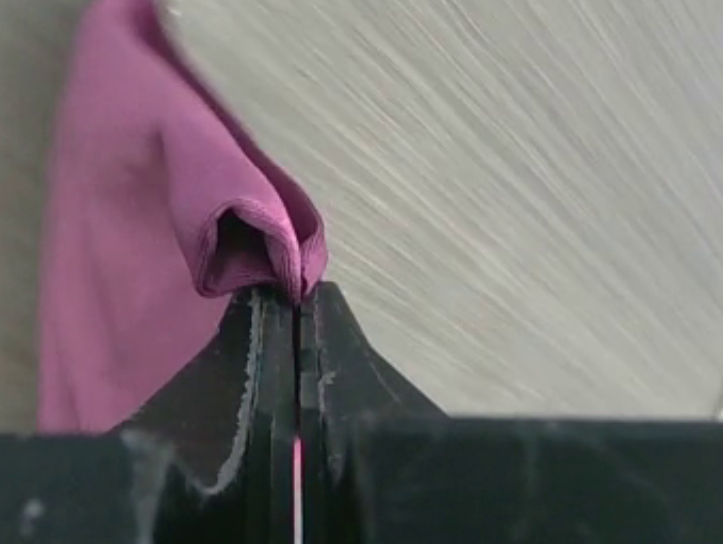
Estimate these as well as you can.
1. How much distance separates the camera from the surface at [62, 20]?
315 millimeters.
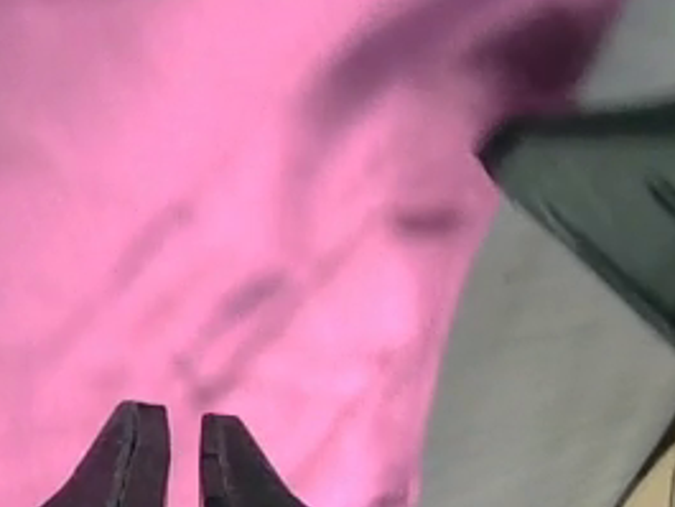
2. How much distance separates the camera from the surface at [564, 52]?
313 millimeters.
